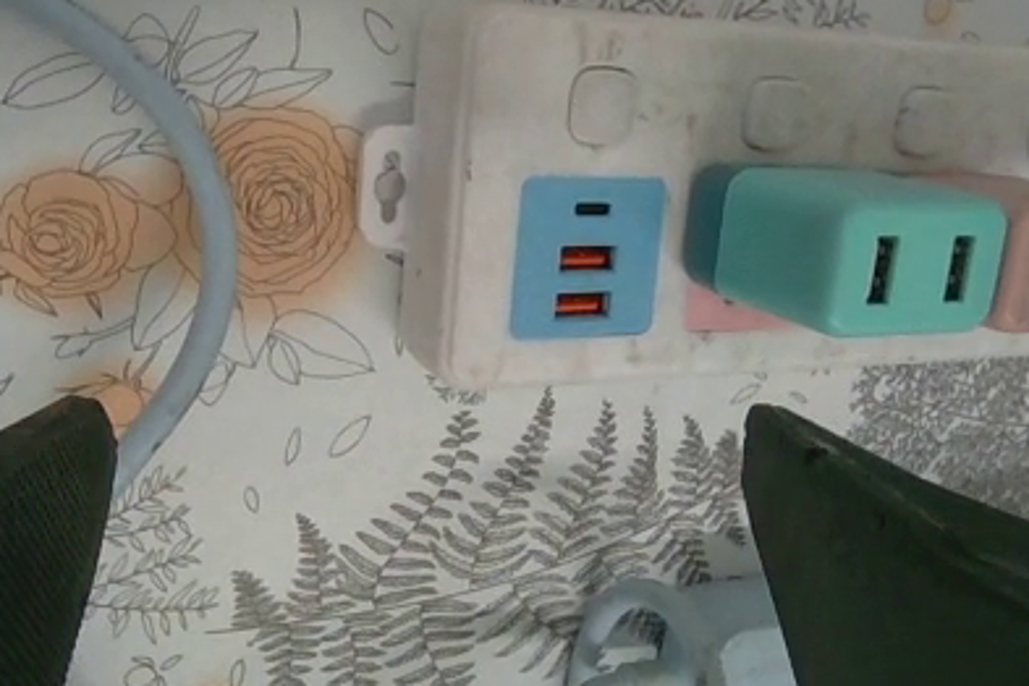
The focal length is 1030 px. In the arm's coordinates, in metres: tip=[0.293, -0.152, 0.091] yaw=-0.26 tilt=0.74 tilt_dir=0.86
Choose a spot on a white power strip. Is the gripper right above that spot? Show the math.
White power strip: at (532, 92)
Spot straight below the gripper: (288, 302)
Error right in the picture ≈ 0.043 m
Error up in the picture ≈ 0.046 m
Picture right, in the arm's axes = (cos(yaw), sin(yaw)) = (cos(-0.26), sin(-0.26)) = (0.966, -0.257)
Picture up, in the arm's axes = (-sin(yaw), cos(yaw)) = (0.257, 0.966)
Move = error right × picture right + error up × picture up = 0.043 × (0.966, -0.257) + 0.046 × (0.257, 0.966) = (0.053, 0.033) m
Goal = tip + move = (0.293, -0.152) + (0.053, 0.033) = (0.346, -0.119) m
Length of the move = √(0.053² + 0.033²) = 0.062 m
Lined up (within 0.02 m)? 0.062 ≥ 0.02, so no
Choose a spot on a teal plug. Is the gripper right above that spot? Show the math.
Teal plug: at (852, 252)
Spot straight below the gripper: (288, 302)
Error right in the picture ≈ 0.082 m
Error up in the picture ≈ 0.019 m
Picture right, in the arm's axes = (cos(yaw), sin(yaw)) = (cos(-0.26), sin(-0.26)) = (0.966, -0.257)
Picture up, in the arm's axes = (-sin(yaw), cos(yaw)) = (0.257, 0.966)
Move = error right × picture right + error up × picture up = 0.082 × (0.966, -0.257) + 0.019 × (0.257, 0.966) = (0.084, -0.003) m
Goal = tip + move = (0.293, -0.152) + (0.084, -0.003) = (0.377, -0.155) m
Length of the move = √(0.084² + (-0.003)²) = 0.084 m
Lined up (within 0.02 m)? 0.084 ≥ 0.02, so no
